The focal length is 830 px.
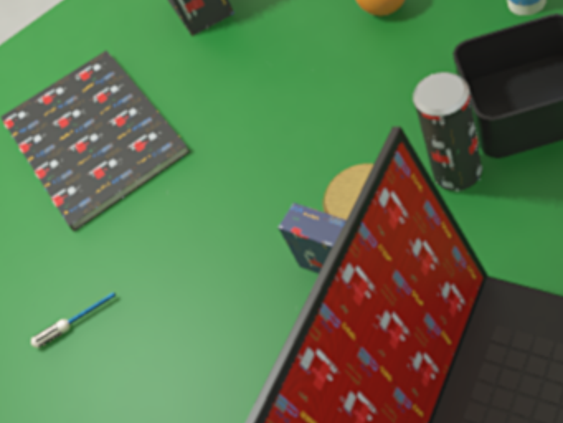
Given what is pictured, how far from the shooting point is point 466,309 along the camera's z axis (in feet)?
2.48

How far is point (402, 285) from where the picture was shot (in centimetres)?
66.5

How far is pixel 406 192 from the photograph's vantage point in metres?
0.66

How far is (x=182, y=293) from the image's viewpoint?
2.938 ft

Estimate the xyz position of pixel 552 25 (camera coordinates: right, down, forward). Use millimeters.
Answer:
(298, -205, 882)

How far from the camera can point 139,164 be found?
1.00m

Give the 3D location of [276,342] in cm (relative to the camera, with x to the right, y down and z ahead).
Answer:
(-0.3, 12.7, 83.0)

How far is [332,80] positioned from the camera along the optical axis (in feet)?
3.29

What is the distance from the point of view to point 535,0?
3.131ft

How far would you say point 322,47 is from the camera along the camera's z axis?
1040 mm
